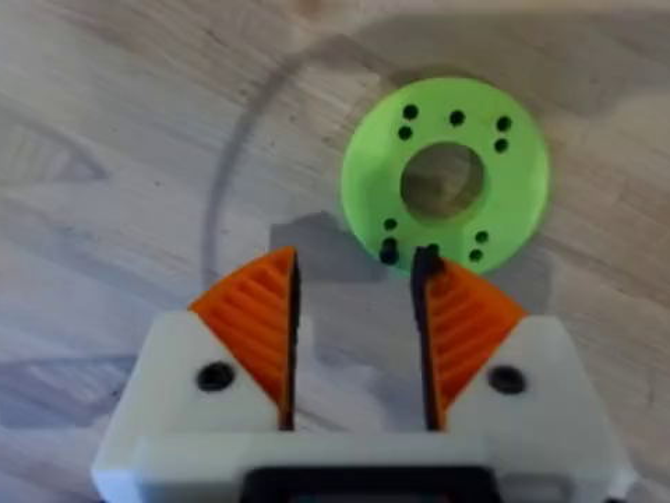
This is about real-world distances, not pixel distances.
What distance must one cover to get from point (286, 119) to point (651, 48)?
0.157 metres

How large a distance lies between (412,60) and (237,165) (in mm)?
92

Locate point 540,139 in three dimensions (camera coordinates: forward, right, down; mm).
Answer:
(205, 84, -46)

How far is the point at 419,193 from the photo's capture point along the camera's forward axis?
0.767 ft

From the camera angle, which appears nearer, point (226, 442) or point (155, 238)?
point (226, 442)

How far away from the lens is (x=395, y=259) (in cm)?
22.5

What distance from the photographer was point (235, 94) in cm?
23.0

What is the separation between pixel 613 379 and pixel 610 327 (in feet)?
0.097

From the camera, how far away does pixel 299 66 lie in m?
0.224

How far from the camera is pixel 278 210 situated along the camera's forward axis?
24.5 centimetres

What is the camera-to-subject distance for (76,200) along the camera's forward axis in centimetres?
25.4

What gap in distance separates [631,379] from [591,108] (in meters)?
0.138

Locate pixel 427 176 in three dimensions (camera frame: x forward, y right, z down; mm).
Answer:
(231, 42, -34)

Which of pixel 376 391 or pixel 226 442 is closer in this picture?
pixel 226 442

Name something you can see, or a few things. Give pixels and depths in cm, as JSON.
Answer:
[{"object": "lime-green disc", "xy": [445, 176], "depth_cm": 23.0}]

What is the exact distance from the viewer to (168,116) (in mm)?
237

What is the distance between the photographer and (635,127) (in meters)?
0.217

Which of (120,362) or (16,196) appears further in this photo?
(120,362)
